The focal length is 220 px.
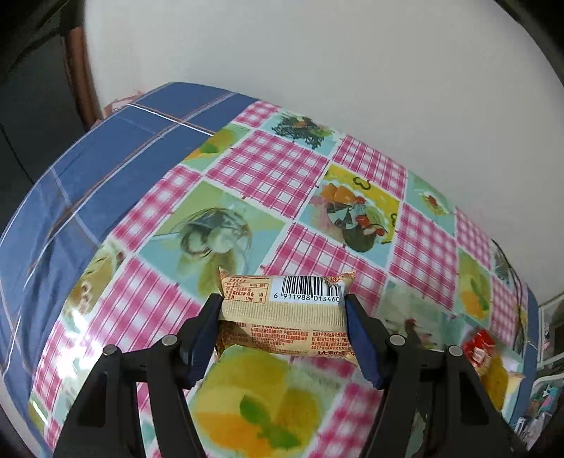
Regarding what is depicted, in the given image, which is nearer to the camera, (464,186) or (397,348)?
(397,348)

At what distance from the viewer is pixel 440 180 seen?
0.302 metres

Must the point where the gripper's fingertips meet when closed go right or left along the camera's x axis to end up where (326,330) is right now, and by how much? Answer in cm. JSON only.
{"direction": "right", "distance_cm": 2.1}

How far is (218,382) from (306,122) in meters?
0.372

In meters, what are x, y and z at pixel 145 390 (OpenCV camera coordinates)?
(-0.119, 0.130, 0.128)

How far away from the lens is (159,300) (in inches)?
6.74

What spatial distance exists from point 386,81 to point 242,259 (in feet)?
1.103

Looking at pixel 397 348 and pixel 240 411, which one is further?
pixel 240 411

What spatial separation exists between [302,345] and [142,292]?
16.0 centimetres

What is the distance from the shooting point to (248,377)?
0.510 feet

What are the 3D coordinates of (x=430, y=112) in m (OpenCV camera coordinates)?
(0.236, -0.204, 0.235)

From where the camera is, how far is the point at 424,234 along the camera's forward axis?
0.256 m

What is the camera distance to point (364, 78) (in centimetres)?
25.3

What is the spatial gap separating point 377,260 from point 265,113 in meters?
0.285

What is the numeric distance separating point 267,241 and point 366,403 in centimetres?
19.4

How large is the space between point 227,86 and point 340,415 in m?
0.562

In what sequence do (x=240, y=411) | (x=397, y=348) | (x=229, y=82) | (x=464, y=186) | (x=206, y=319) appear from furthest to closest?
(x=229, y=82)
(x=464, y=186)
(x=240, y=411)
(x=206, y=319)
(x=397, y=348)

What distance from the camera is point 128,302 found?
16.3cm

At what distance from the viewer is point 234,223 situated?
0.221 meters

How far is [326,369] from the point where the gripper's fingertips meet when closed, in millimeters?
98

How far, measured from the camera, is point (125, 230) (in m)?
0.195

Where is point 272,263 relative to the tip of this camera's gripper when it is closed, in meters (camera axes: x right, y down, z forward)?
(-0.008, -0.014, 0.078)

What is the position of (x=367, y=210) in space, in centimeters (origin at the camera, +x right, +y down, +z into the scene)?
(10.8, -3.9, 25.6)

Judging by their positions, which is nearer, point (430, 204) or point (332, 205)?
point (332, 205)

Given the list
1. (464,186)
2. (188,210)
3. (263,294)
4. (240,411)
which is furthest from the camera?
(464,186)

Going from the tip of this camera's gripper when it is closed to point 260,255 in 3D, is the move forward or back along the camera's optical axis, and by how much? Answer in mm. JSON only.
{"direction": "forward", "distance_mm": 79}

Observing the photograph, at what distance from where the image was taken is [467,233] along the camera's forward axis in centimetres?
28.1
